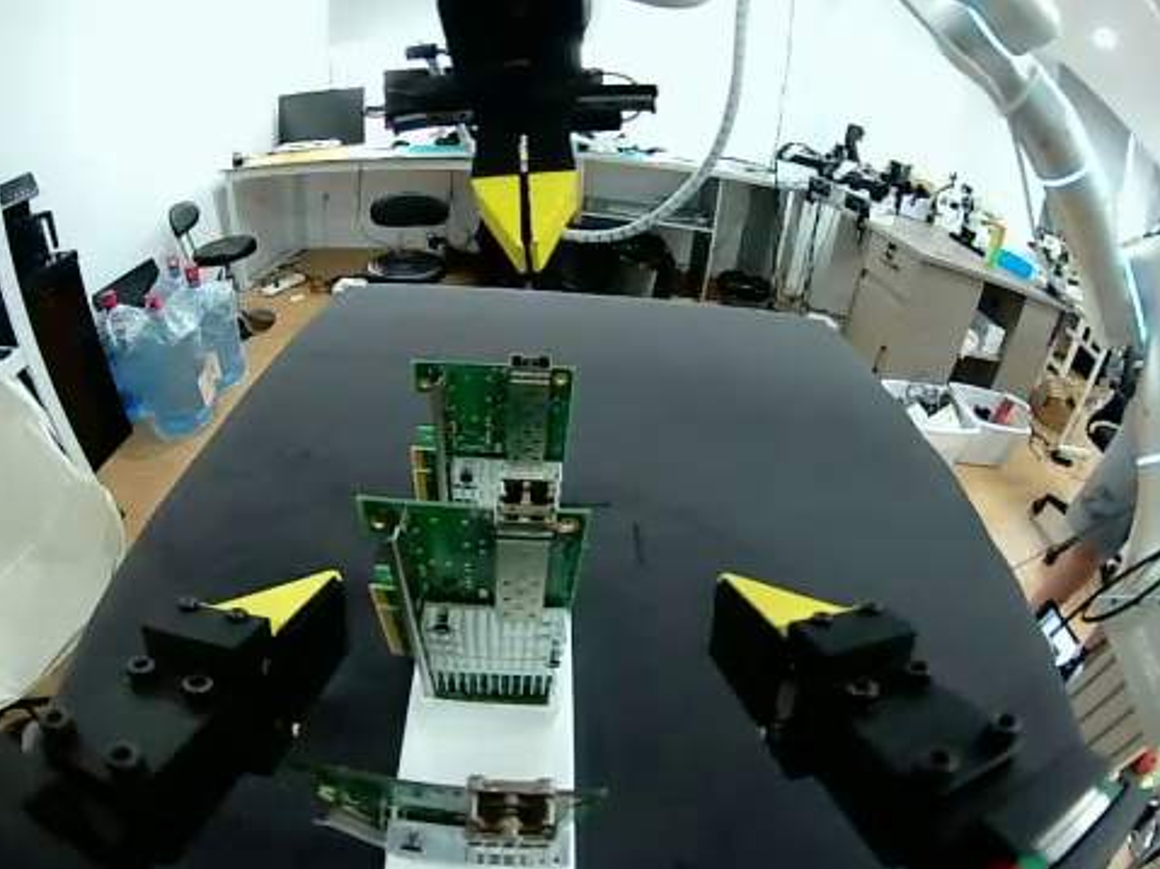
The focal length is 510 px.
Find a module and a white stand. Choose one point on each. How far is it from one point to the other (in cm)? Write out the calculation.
Module: at (473, 589), depth ≈ 15.3 cm
White stand: at (451, 741), depth ≈ 19.3 cm
Difference across the image ≈ 9.9 cm
Depth difference = 19.3 - 15.3 = 4.0 cm
Straight-line distance = sqrt(difference across the image^2 + depth difference^2) = sqrt(9.9^2 + 4.0^2) = 10.7 cm
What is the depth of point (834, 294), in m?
2.012
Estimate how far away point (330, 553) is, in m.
0.294
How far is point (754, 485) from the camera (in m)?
0.363
